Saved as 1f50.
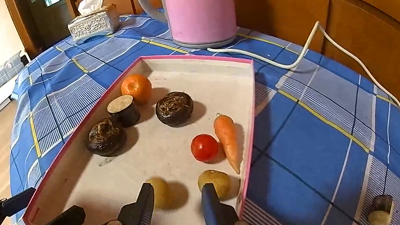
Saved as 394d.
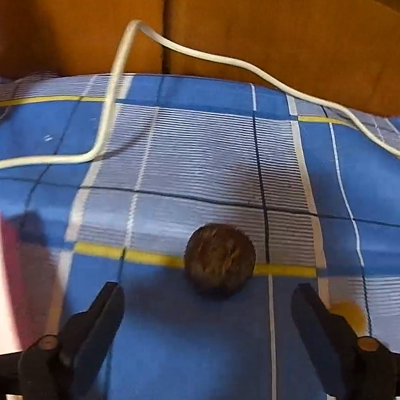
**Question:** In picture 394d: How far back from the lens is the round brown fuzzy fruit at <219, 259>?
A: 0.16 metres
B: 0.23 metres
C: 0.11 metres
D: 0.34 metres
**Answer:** A

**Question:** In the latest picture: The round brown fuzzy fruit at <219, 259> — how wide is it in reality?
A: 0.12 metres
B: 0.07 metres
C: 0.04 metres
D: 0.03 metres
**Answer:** C

